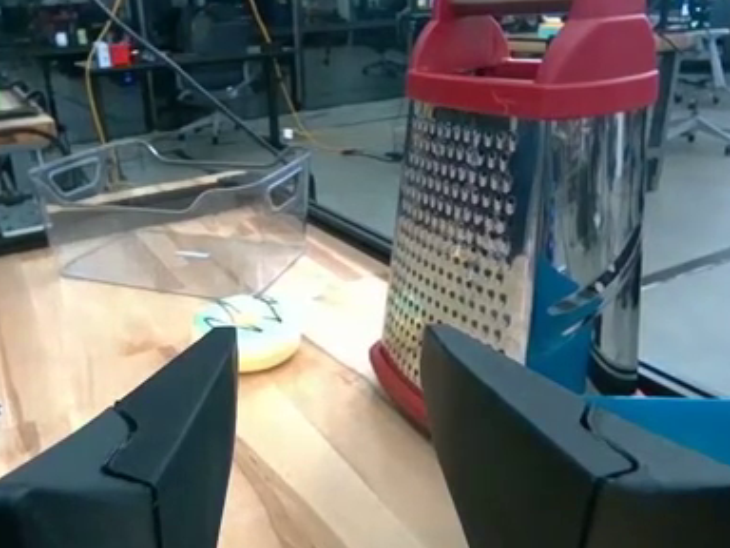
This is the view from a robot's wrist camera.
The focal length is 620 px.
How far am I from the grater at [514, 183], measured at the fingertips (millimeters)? 201
